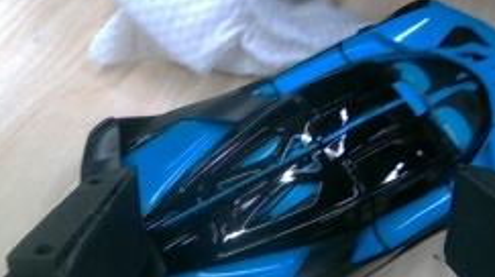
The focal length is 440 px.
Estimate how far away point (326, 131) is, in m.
0.114
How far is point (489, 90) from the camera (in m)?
0.135
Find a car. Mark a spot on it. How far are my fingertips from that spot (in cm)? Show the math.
Where the fingertips would meet: pixel (290, 194), depth ~ 11.4 cm
Car: pixel (296, 170), depth ~ 11.2 cm
Ahead = object depth - fingertip depth = 11.2 - 11.4 = -0.2 cm
Right of the fingertips ~ 0.1 cm
Down from the fingertips ~ -0.6 cm
Straight-line distance = sqrt(ahead**2 + right**2 + down**2) = sqrt((-0.2)**2 + 0.1**2 + (-0.6)**2) = 0.6 cm
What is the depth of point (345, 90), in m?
0.121
